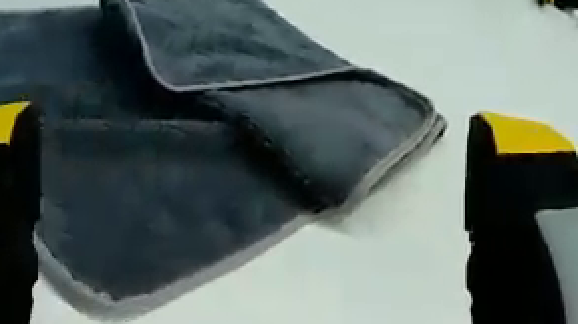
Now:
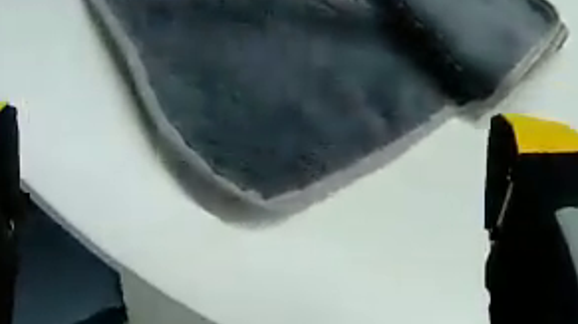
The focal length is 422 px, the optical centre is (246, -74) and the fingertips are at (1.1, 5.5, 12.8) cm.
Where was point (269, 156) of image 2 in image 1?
[121, 265]
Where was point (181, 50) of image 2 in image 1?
[48, 175]
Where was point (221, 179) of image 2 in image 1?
[78, 284]
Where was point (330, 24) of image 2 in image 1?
[182, 148]
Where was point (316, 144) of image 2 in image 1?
[165, 255]
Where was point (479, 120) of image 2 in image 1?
[337, 223]
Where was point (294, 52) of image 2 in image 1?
[147, 175]
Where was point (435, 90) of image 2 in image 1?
[287, 201]
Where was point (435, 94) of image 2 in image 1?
[287, 205]
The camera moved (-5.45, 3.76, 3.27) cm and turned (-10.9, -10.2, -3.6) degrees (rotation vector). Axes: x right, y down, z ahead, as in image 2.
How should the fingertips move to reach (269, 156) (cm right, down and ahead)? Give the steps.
Same point in image 1: (121, 265)
Lens distortion: too large to triangulate
Depth by eye ≈ 17.0 cm
Right of the camera ≈ 1.0 cm
Down from the camera ≈ 10.4 cm
Offset = (right, down, depth) - fingertips = (1.0, 10.4, 17.0) - (1.1, 5.5, 12.8) = (-0.1, 4.9, 4.2) cm
Would closing now pinch that exact spot? no
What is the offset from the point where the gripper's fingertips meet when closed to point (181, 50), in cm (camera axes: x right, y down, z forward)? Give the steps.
Same point in image 1: (48, 175)
Lens distortion: too large to triangulate
Depth by eye ≈ 21.5 cm
Right of the camera ≈ -3.4 cm
Down from the camera ≈ 6.6 cm
Offset = (right, down, depth) - fingertips = (-3.4, 6.6, 21.5) - (1.1, 5.5, 12.8) = (-4.5, 1.1, 8.7) cm
Would closing now pinch that exact spot? no
